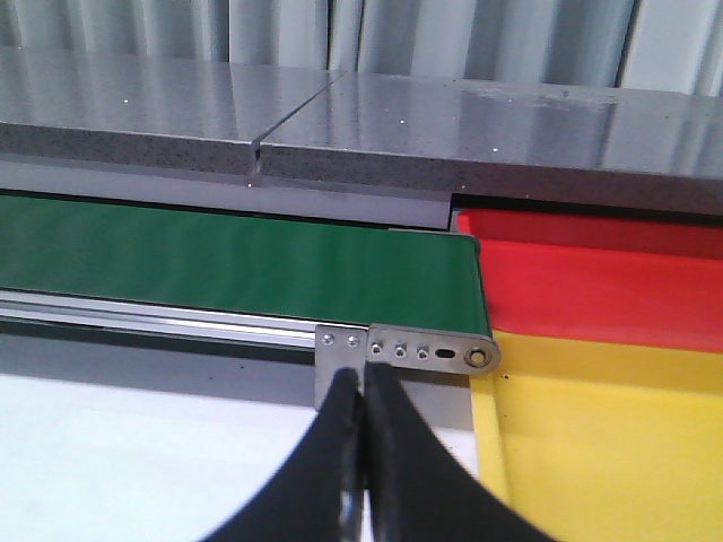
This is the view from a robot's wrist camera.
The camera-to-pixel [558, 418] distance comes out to 14.6 inches.
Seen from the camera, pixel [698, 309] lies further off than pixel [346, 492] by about 17.2 inches.
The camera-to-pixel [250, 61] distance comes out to 48.5 inches.
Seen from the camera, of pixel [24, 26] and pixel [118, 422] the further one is pixel [24, 26].
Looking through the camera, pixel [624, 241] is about 23.9 inches away.
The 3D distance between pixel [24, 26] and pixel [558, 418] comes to 55.7 inches.
